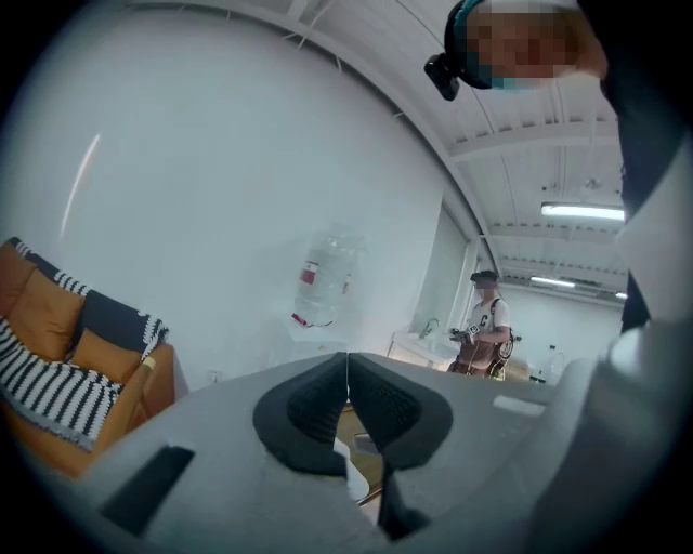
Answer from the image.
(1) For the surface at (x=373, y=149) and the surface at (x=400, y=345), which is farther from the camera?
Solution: The surface at (x=400, y=345)
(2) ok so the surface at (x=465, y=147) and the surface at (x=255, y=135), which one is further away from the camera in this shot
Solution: The surface at (x=465, y=147)
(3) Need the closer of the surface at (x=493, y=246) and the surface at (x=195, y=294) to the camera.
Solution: The surface at (x=195, y=294)
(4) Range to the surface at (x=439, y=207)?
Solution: 5.5 ft
